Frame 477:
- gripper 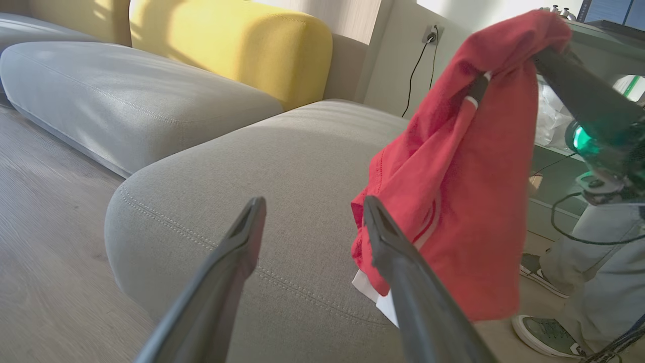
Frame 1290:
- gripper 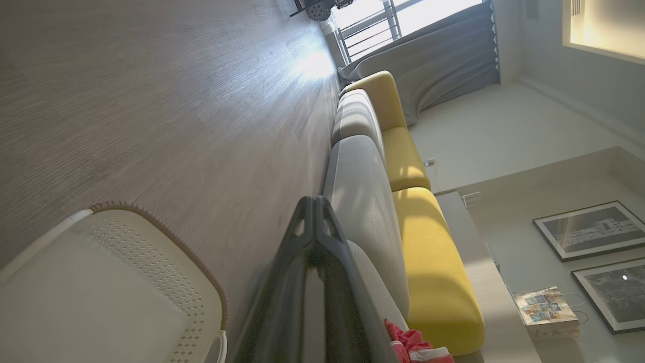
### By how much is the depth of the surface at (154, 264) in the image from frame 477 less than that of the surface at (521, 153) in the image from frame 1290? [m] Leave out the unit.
1.896

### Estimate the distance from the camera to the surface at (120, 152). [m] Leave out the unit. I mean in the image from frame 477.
0.737

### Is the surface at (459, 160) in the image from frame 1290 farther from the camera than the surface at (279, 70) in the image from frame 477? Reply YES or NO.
YES.

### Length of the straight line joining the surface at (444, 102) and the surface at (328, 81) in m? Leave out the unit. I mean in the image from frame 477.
1.202

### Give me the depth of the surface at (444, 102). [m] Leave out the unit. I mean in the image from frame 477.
0.149

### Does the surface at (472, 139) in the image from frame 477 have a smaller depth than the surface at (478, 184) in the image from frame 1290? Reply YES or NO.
YES.

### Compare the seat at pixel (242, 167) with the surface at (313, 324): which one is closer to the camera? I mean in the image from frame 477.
surface at (313, 324)

